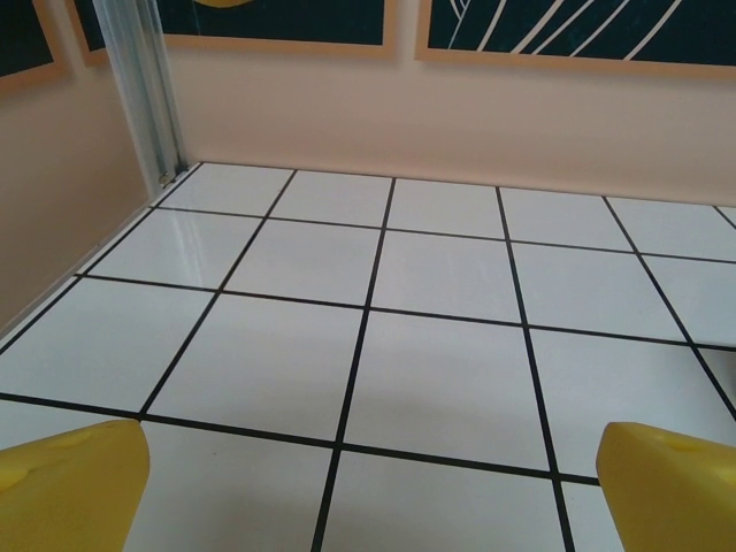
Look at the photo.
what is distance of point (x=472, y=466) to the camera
Somewhere near 8.1 inches.

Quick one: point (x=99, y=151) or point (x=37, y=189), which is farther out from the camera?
Point (x=99, y=151) is more distant.

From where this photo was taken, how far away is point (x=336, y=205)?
It's roughly 15.8 inches from the lens.

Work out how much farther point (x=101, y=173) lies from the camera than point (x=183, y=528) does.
Point (x=101, y=173) is 8.9 inches farther back.

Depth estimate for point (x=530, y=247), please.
Roughly 14.0 inches.

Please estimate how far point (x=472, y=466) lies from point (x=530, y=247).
7.9 inches or so.

